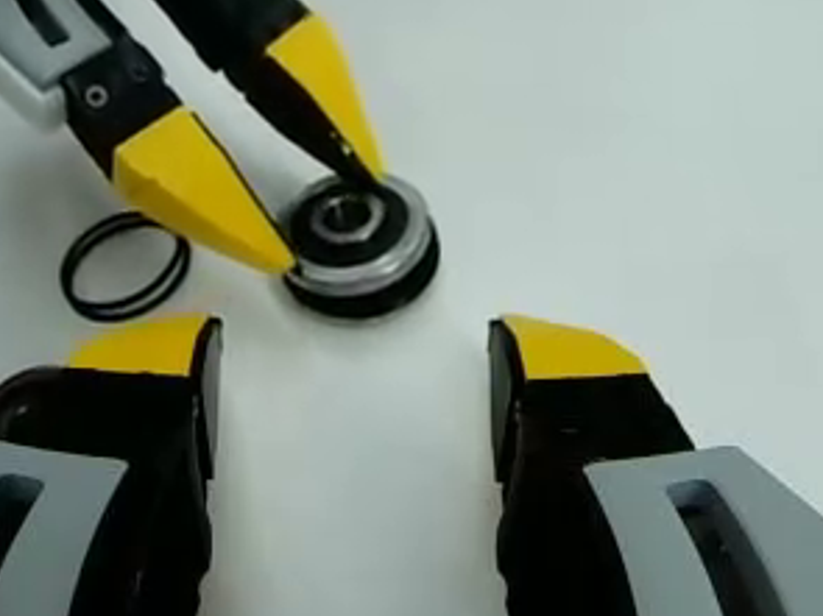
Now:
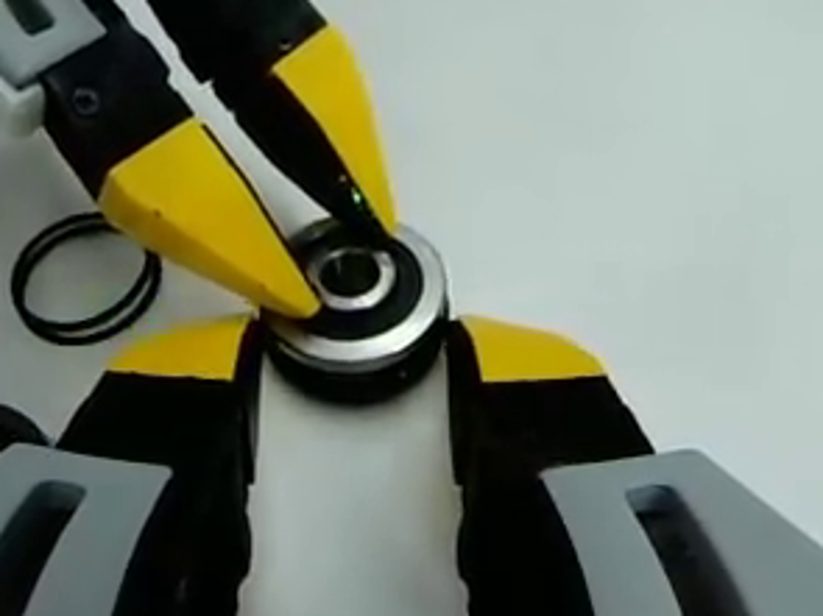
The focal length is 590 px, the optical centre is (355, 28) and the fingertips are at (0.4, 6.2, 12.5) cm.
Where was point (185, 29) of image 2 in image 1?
[195, 28]
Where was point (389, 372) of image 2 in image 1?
[384, 291]
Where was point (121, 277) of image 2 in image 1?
[155, 261]
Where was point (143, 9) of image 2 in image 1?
[156, 18]
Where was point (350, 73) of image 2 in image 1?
[331, 50]
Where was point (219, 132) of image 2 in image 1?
[208, 114]
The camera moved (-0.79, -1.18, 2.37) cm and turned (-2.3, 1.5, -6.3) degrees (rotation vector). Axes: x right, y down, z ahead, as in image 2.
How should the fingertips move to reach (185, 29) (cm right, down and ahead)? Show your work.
Match in image 1: (195, 28)
Lens distortion: small
Corrected for the turn = (195, 28) rotated by (2.3, -1.5, 6.3) degrees = (180, -14)
Shift in y = -14 - 29 = -43 px
Pixels from centre = -14 - 28 = -42 px
Depth = (focal length * move down - pixels from centre * move ahead) / shift = (590 * (-1.18) - (-42) * 2.37) / (-43) = (-696.2 - (-99.54)) / (-43) = -596.66 / (-43) = 13.9 cm
Right of the camera = (x - centre x) * depth / focal length = (185 - 355) * 13.9 / 590 = -4.0 cm
Down from the camera = (y - centre y) * depth / focal length = (29 - 28) * 13.9 / 590 = 0.0 cm
Offset = (right, down, depth) - fingertips = (-4.0, 0.0, 13.9) - (0.4, 6.2, 12.5) = (-4.4, -6.2, 1.4) cm
Between the fingers? no
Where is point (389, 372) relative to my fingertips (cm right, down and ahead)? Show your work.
Match in image 1: (384, 291)
Lens distortion: too large to triangulate
Depth ~ 10.7 cm
Right of the camera ~ 0.7 cm
Down from the camera ~ 7.1 cm
Offset = (right, down, depth) - fingertips = (0.7, 7.1, 10.7) - (0.4, 6.2, 12.5) = (0.3, 0.9, -1.8) cm
Between the fingers? yes
